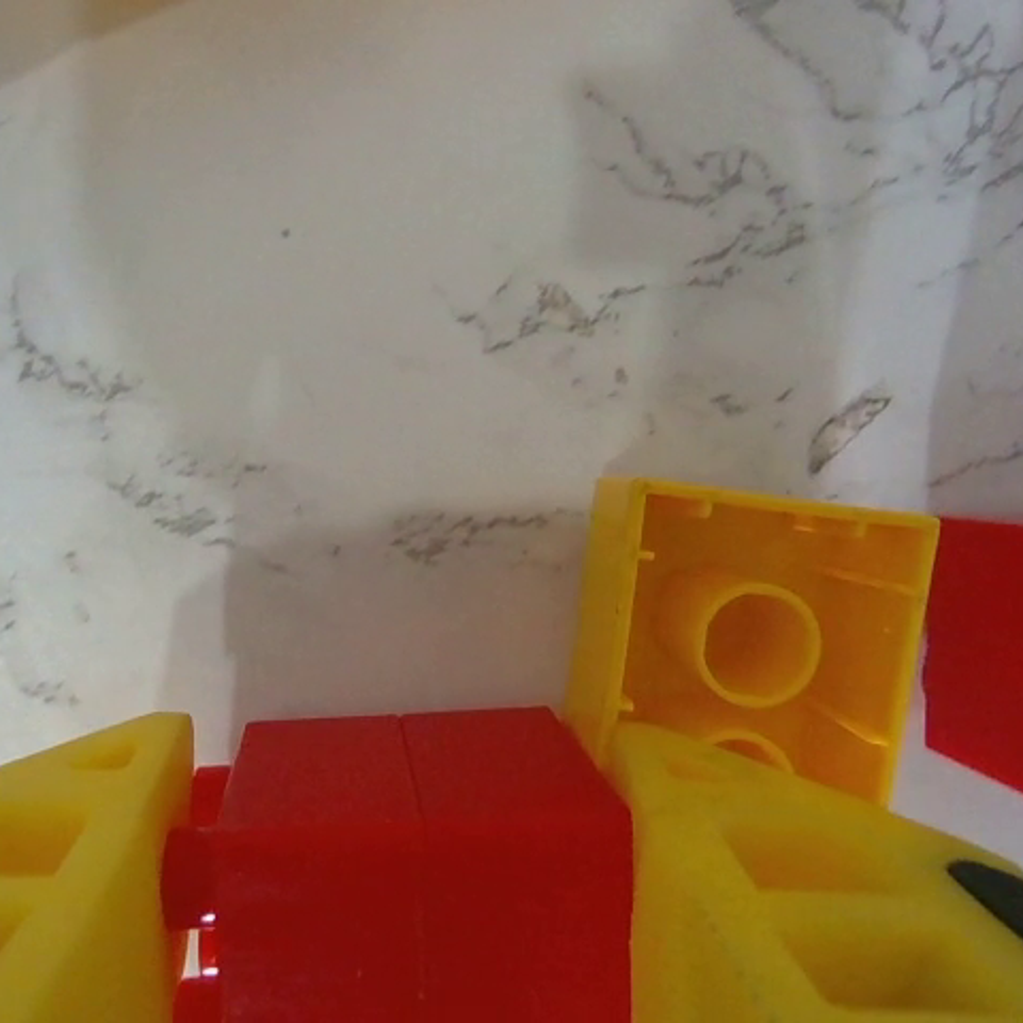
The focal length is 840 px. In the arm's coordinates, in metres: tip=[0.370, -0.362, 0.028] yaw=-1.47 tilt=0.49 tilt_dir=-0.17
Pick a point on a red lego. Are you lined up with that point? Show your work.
Red lego: at (406, 853)
Going straight down, the gripper lands at: (399, 767)
Gap right in the image ~ -0.003 m
Gap up in the image ~ 0.000 m
Image right, in the arm's axes = (cos(yaw), sin(yaw)) = (cos(-1.47), sin(-1.47)) = (0.101, -0.995)
Image up, in the arm's axes = (-sin(yaw), cos(yaw)) = (0.995, 0.101)
Move = gap right * image right + gap up * image up = -0.003 * (0.101, -0.995) + 0.000 * (0.995, 0.101) = (0.000, 0.003) m
New position = tip + move = (0.370, -0.362) + (0.000, 0.003) = (0.370, -0.359) m
Length of the move = sqrt(0.000**2 + 0.003**2) = 0.003 m
Lined up (within 0.02 m)? 0.003 < 0.02, so yes
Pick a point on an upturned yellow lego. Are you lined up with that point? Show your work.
Upturned yellow lego: at (768, 640)
Going straight down, the gripper lands at: (399, 767)
Gap right in the image ~ 0.041 m
Gap up in the image ~ 0.015 m
Image right, in the arm's axes = (cos(yaw), sin(yaw)) = (cos(-1.47), sin(-1.47)) = (0.101, -0.995)
Image up, in the arm's axes = (-sin(yaw), cos(yaw)) = (0.995, 0.101)
Move = gap right * image right + gap up * image up = 0.041 * (0.101, -0.995) + 0.015 * (0.995, 0.101) = (0.019, -0.039) m
New position = tip + move = (0.370, -0.362) + (0.019, -0.039) = (0.389, -0.401) m
Length of the move = sqrt(0.019**2 + (-0.039)**2) = 0.043 m
Lined up (within 0.02 m)? 0.043 >= 0.02, so no
